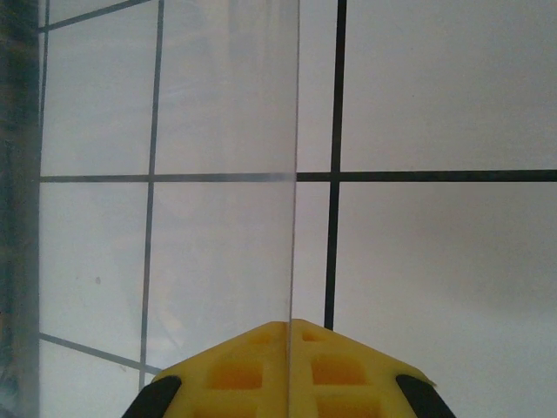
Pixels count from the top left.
Q: Estimate the camera's range to the point at (393,286). (Unit: centimeters)
A: The camera depth at the point at (393,286) is 12.9 cm.
Q: Estimate the camera's range to the point at (14,204). (Unit: centimeters)
A: The camera depth at the point at (14,204) is 22.5 cm.
Q: Estimate the camera's range to the point at (455,40). (Unit: centimeters)
A: The camera depth at the point at (455,40) is 12.3 cm.
Q: Estimate the camera's range to the point at (52,128). (Unit: centimeters)
A: The camera depth at the point at (52,128) is 21.7 cm.
Q: Estimate the camera's range to the point at (418,225). (Unit: centimeters)
A: The camera depth at the point at (418,225) is 12.7 cm.
Q: Estimate the camera's range to the point at (320,301). (Unit: centimeters)
A: The camera depth at the point at (320,301) is 14.1 cm.
Q: How far is the point at (455,40) from the point at (52,128), in centimeters?
A: The point at (52,128) lies at a distance from the point at (455,40) of about 22.9 cm.
Q: Distance of the point at (130,323) from the lens, in centimeters?
A: The range from the camera to the point at (130,323) is 18.4 cm.
